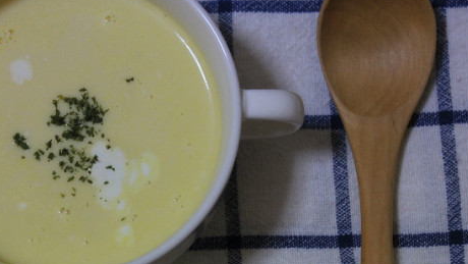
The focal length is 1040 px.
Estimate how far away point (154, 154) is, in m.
0.36
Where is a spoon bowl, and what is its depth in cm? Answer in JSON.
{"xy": [376, 42], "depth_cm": 39.9}
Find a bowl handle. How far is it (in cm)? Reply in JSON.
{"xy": [271, 113], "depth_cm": 34.6}
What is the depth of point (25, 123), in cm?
36.4
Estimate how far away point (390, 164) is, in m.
0.39
